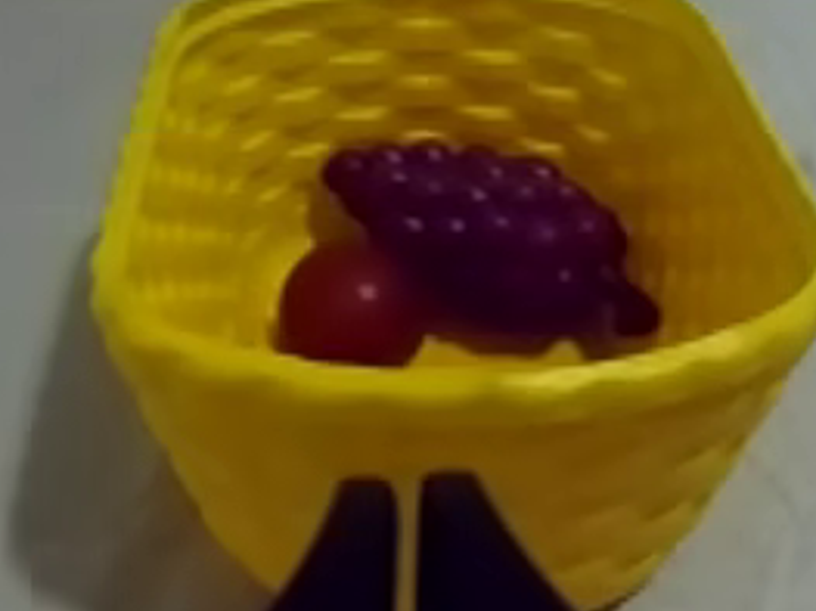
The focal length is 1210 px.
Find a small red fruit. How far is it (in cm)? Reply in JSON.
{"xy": [352, 317], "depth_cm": 38.8}
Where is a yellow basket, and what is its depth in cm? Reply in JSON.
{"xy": [519, 57], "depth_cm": 44.6}
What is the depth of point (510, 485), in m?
0.267
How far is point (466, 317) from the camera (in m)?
0.411
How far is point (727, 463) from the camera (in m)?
0.299
